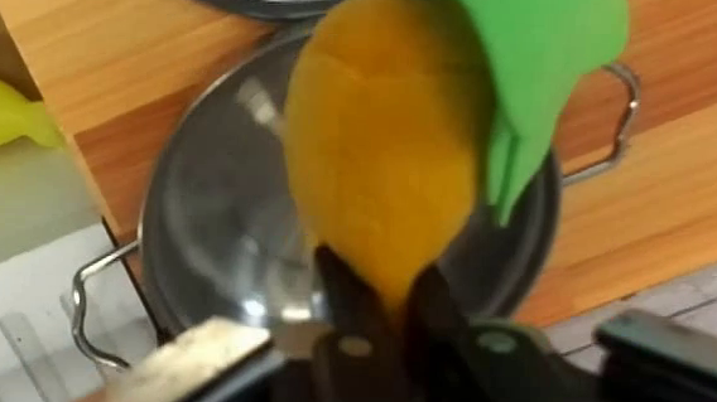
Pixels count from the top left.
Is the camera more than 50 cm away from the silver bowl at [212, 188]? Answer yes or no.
No.

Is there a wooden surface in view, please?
Yes, a surface with wood grain is visible.

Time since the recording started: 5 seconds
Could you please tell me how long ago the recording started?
The recording started 5 seconds ago.

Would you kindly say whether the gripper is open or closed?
It looks closed around an object.

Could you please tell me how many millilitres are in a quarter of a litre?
250 millilitres

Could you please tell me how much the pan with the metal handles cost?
Sorry, the photo can't show that.

